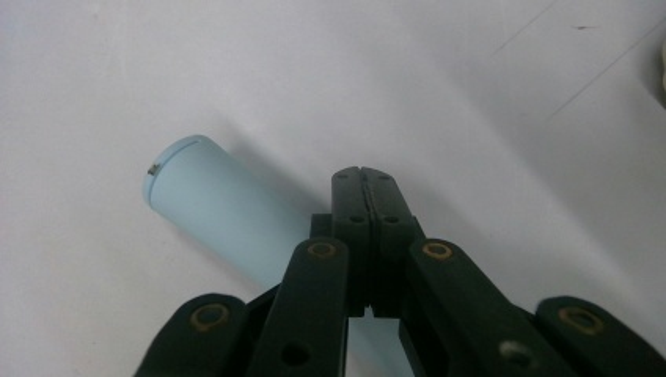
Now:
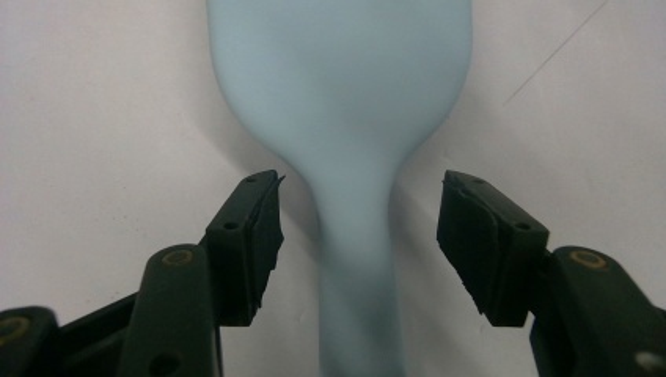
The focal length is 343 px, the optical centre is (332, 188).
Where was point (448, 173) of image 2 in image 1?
on the gripper
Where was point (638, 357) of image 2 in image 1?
on the gripper
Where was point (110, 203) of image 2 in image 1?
out of view
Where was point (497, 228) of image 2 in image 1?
on the gripper
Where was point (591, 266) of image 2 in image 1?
on the gripper
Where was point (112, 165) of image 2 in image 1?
out of view
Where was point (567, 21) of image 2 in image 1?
out of view
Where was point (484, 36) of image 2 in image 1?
out of view
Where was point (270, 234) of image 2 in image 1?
on the gripper
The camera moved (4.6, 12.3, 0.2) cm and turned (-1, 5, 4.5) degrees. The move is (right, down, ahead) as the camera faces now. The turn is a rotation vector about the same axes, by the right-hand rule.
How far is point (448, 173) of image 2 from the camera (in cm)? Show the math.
In image 1: it moves with the camera, so can't triangulate
Estimated depth ≈ 9.6 cm
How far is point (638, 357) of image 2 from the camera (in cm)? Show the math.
In image 1: it moves with the camera, so can't triangulate
Estimated depth ≈ 4.6 cm
